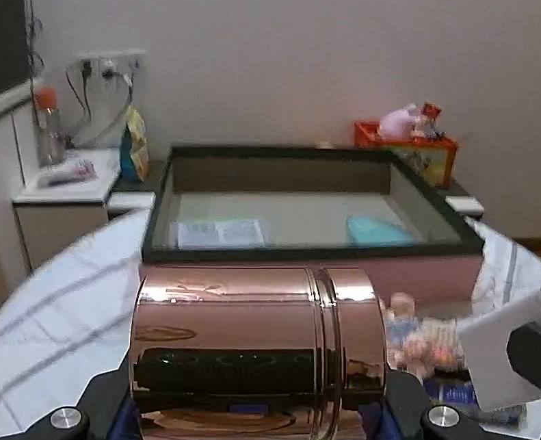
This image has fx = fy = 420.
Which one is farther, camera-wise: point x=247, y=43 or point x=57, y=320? point x=247, y=43
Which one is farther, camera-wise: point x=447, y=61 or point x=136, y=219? point x=447, y=61
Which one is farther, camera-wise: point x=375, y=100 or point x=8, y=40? point x=375, y=100
